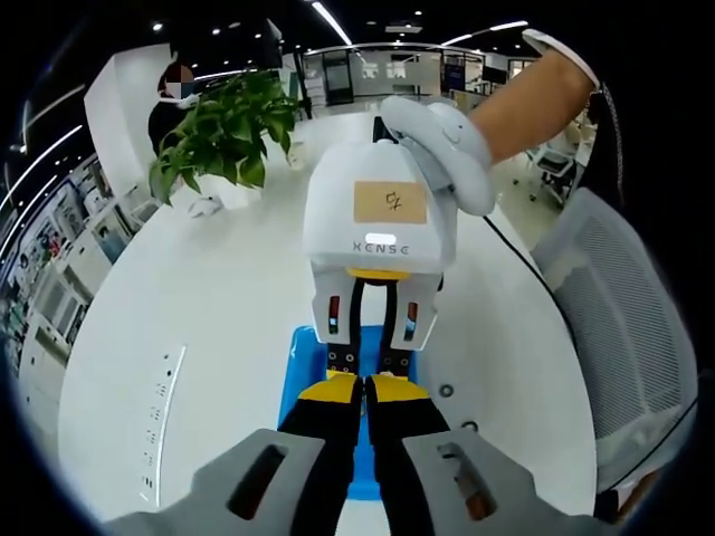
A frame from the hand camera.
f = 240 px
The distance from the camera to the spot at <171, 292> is 363 mm.
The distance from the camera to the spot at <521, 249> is 353 mm.
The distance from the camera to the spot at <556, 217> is 1576 mm.
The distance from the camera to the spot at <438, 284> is 145 mm.
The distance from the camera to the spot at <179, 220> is 578 mm.
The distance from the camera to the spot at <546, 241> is 316 mm.
